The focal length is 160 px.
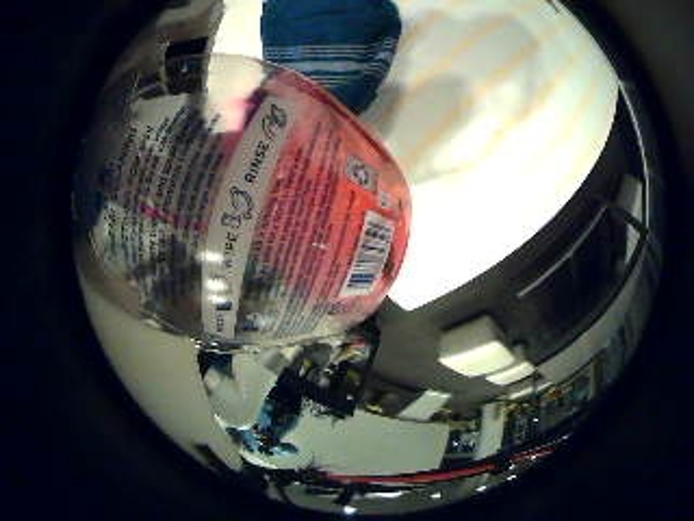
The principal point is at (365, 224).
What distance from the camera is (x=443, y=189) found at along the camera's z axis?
227 millimetres

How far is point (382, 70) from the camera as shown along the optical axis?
0.163 m

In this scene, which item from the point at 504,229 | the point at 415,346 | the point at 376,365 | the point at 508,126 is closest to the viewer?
the point at 508,126

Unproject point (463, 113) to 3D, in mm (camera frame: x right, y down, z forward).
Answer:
(124, -138, 183)

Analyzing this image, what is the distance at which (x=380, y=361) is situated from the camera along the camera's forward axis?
167.0cm

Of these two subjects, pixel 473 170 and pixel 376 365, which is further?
pixel 376 365

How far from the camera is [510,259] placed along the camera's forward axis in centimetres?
85.2

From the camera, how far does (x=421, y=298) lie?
305 millimetres

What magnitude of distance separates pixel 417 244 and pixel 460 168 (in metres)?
0.136

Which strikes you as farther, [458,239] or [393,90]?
[458,239]

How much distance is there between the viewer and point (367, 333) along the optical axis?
1120 mm

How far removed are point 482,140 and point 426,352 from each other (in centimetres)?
201.2

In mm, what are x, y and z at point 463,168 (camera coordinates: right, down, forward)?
(128, -67, 209)

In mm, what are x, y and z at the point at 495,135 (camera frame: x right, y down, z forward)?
(172, -111, 179)

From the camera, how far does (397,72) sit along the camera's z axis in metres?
0.185

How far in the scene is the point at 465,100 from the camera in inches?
6.92

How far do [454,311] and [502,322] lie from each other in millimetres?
529

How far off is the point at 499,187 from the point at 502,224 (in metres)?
0.059

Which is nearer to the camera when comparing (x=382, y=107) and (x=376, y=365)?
(x=382, y=107)

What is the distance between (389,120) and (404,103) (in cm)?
3.3

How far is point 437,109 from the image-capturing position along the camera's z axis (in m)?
0.192

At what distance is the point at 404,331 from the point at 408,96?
166.9 centimetres

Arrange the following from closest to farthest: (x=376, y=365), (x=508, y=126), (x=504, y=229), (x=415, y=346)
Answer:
(x=508, y=126) → (x=504, y=229) → (x=415, y=346) → (x=376, y=365)
